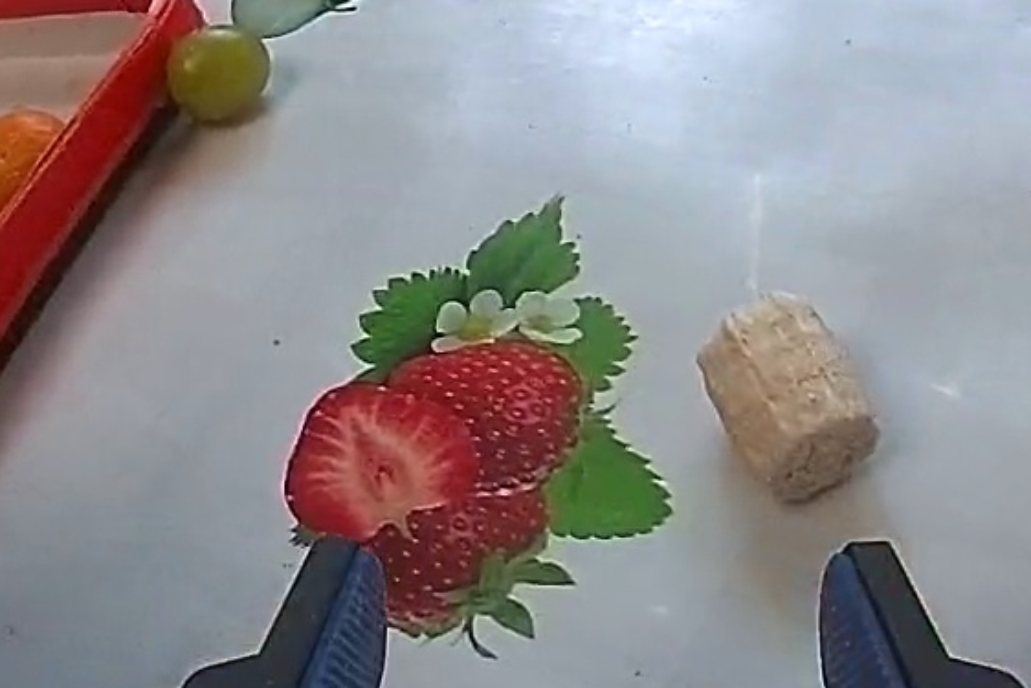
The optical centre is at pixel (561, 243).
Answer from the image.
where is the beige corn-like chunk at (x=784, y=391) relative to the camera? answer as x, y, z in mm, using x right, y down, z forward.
[29, 18, 171]

